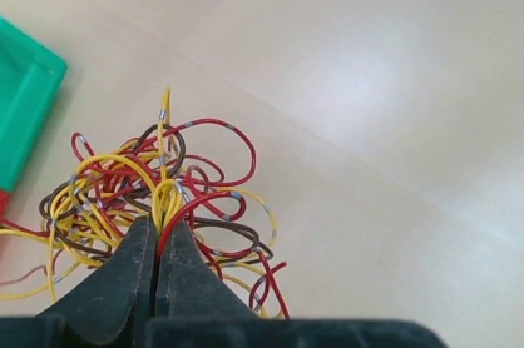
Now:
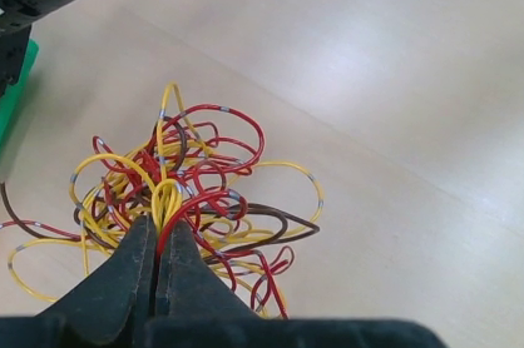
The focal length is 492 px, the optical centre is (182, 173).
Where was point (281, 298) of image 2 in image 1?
[283, 298]
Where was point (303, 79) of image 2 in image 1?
[310, 102]
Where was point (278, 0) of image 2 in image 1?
[289, 31]
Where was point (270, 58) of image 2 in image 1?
[279, 82]
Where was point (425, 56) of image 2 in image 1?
[421, 85]
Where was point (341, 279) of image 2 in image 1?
[339, 284]
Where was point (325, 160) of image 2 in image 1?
[327, 175]
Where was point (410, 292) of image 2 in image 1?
[402, 298]
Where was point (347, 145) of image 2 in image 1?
[348, 162]
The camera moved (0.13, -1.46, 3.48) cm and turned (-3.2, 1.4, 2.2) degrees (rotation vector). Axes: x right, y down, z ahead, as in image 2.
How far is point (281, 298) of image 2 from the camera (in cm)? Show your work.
In image 1: (283, 298)
Lens distortion: small
Corrected for the turn = (283, 298) rotated by (3.2, -1.4, -2.2) degrees = (273, 265)
Parallax in y = 265 − 298 = -33 px
Pixels from centre = 265 − 173 = 92 px
Depth = (focal length × move down − pixels from centre × move ahead) / parallax = (492 × (-1.46) − 92 × 3.48) / (-33) = (-718.32 − 320.16) / (-33) = -1038.48 / (-33) = 31.5 cm
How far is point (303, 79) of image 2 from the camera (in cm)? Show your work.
In image 1: (310, 102)
Lens distortion: small
Corrected for the turn = (310, 102) rotated by (3.2, -1.4, -2.2) degrees = (295, 70)
Parallax in y = 70 − 79 = -9 px, too small to triangulate
Estimated depth ≈ 35.8 cm
